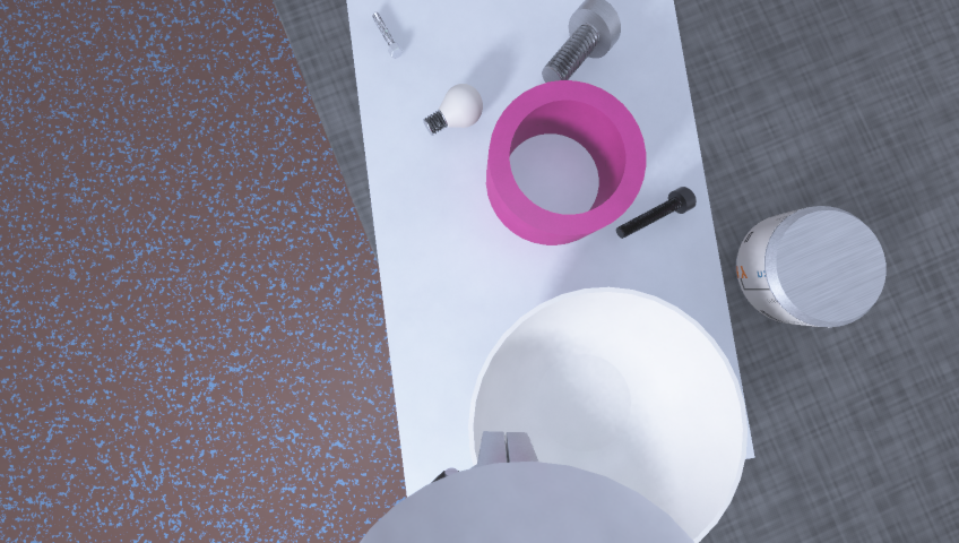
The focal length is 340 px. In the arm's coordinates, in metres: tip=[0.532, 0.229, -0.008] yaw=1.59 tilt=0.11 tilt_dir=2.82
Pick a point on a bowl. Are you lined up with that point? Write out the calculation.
Bowl: at (621, 399)
Where the gripper would land: (493, 390)
Offset right in the image ≈ 0.098 m
Offset up in the image ≈ -0.012 m
Image right, in the arm's axes = (cos(yaw), sin(yaw)) = (cos(1.59), sin(1.59)) = (-0.019, 1.000)
Image up, in the arm's axes = (-sin(yaw), cos(yaw)) = (-1.000, -0.019)
Move = offset right × image right + offset up × image up = 0.098 × (-0.019, 1.000) + (-0.012) × (-1.000, -0.019) = (0.010, 0.098) m
Goal = tip + move = (0.532, 0.229) + (0.010, 0.098) = (0.542, 0.327) m
Distance to move = √(0.010² + 0.098²) = 0.099 m
Lined up (within 0.02 m)? 0.099 ≥ 0.02, so no
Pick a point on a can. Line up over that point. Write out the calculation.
Can: at (811, 267)
Where the gripper would land: (493, 390)
Offset right in the image ≈ 0.216 m
Offset up in the image ≈ 0.088 m
Image right, in the arm's axes = (cos(yaw), sin(yaw)) = (cos(1.59), sin(1.59)) = (-0.019, 1.000)
Image up, in the arm's axes = (-sin(yaw), cos(yaw)) = (-1.000, -0.019)
Move = offset right × image right + offset up × image up = 0.216 × (-0.019, 1.000) + 0.088 × (-1.000, -0.019) = (-0.092, 0.214) m
Goal = tip + move = (0.532, 0.229) + (-0.092, 0.214) = (0.440, 0.443) m
Distance to move = √((-0.092)² + 0.214²) = 0.233 m
Lined up to begin with (within 0.02 m)? 0.233 ≥ 0.02, so no
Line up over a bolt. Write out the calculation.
Bolt: at (675, 203)
Where the gripper would land: (493, 390)
Offset right in the image ≈ 0.136 m
Offset up in the image ≈ 0.136 m
Image right, in the arm's axes = (cos(yaw), sin(yaw)) = (cos(1.59), sin(1.59)) = (-0.019, 1.000)
Image up, in the arm's axes = (-sin(yaw), cos(yaw)) = (-1.000, -0.019)
Move = offset right × image right + offset up × image up = 0.136 × (-0.019, 1.000) + 0.136 × (-1.000, -0.019) = (-0.139, 0.133) m
Goal = tip + move = (0.532, 0.229) + (-0.139, 0.133) = (0.393, 0.362) m
Distance to move = √((-0.139)² + 0.133²) = 0.192 m
Lined up to begin with (within 0.02 m)? 0.192 ≥ 0.02, so no
